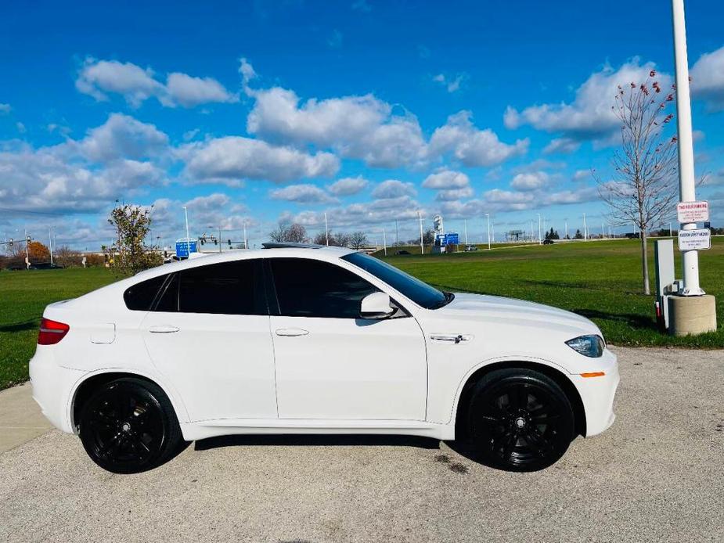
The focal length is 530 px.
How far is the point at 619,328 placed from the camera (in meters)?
9.32

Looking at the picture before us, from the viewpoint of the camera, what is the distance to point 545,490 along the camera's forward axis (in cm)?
351

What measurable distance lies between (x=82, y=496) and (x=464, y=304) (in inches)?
124

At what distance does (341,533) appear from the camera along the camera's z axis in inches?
122

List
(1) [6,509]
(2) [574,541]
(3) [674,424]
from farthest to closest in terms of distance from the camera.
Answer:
(3) [674,424], (1) [6,509], (2) [574,541]

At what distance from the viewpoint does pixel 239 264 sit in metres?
4.16

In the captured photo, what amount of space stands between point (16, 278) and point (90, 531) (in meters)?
60.9

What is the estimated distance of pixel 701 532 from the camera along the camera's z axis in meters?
2.94

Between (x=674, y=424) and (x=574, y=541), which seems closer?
(x=574, y=541)

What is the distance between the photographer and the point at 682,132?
8531mm

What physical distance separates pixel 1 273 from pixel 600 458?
3474 inches

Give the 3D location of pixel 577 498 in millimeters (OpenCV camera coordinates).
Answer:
(1386, 1464, 3395)

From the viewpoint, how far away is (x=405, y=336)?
12.4ft

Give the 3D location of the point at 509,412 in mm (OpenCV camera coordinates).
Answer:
(1053, 1006, 3752)

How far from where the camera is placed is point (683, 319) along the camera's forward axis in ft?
27.1

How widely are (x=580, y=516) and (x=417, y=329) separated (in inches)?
60.3

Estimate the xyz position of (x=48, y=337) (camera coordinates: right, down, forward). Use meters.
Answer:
(-2.42, 0.51, 4.07)

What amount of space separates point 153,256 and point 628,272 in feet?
73.6

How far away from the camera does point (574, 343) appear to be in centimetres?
379

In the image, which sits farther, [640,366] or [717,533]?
[640,366]

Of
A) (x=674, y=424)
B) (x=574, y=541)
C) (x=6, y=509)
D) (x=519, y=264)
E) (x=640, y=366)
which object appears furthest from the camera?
(x=519, y=264)

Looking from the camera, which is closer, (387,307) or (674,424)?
(387,307)

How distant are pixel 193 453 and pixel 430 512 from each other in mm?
2103
